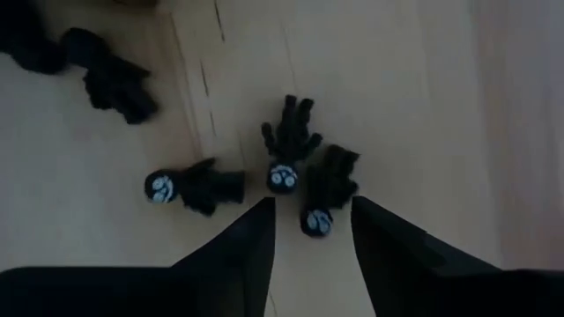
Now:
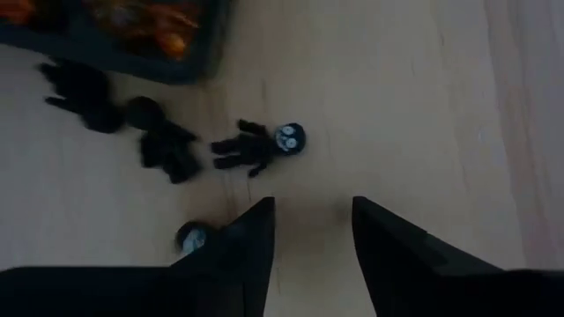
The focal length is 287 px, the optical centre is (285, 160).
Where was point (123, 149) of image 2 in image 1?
[69, 92]
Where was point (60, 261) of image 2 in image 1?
[23, 217]
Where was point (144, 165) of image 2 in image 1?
[93, 106]
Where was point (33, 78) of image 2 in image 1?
out of view
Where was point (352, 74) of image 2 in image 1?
out of view
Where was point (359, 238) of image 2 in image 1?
on the gripper
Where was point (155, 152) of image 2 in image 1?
[104, 91]
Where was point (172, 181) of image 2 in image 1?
[128, 122]
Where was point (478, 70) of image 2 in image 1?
out of view
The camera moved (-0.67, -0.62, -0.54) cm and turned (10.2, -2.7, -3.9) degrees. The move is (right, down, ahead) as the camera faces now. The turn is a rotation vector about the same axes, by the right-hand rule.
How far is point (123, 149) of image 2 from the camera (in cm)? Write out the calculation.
Match in image 1: (69, 92)
Lens distortion: small
With the camera's turn undone = (69, 92) rotated by (-10.2, 2.7, 3.9) degrees = (98, 133)
Shift in x = 98 - 123 = -25 px
Pixels from centre = 98 - 285 = -187 px
Depth = (focal length * move right - pixels from centre * move ahead) / shift = (287 * (-0.67) - (-187) * (-0.54)) / (-25) = (-192.29 - 100.98) / (-25) = -293.27 / (-25) = 11.7 cm
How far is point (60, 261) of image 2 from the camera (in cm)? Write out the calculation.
Match in image 1: (23, 217)
Lens distortion: small
With the camera's turn undone = (23, 217) rotated by (-10.2, 2.7, 3.9) degrees = (31, 251)
Shift in x = 31 - 60 = -29 px
Pixels from centre = 31 - 285 = -254 px
Depth = (focal length * move right - pixels from centre * move ahead) / shift = (287 * (-0.67) - (-254) * (-0.54)) / (-29) = (-192.29 - 137.16) / (-29) = -329.45 / (-29) = 11.4 cm
